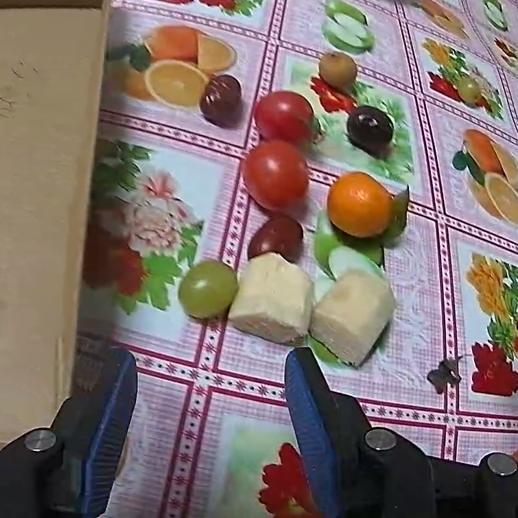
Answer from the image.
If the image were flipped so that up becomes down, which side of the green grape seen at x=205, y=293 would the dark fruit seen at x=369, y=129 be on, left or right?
right
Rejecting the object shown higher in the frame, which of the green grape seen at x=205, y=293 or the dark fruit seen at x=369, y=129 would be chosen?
the green grape
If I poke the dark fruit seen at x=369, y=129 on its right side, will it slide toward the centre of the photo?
yes
